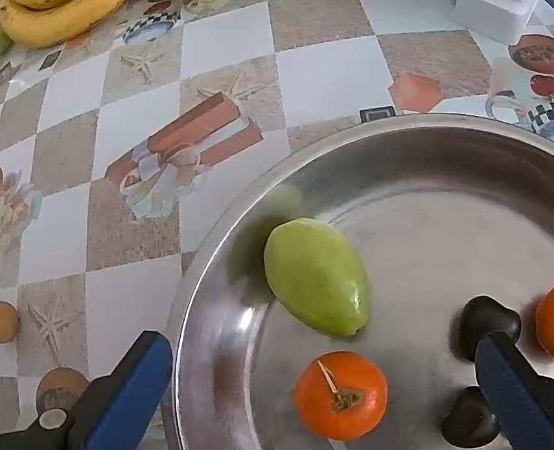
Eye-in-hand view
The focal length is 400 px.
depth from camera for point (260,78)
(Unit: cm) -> Its depth is about 23.3 cm.
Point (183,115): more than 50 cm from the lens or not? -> No
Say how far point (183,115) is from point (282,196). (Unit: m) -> The distance is about 0.104 m.
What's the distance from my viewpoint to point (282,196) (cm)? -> I'd estimate 17.3 cm.
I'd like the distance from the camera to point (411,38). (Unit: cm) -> I'd estimate 22.2 cm.
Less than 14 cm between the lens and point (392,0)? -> No
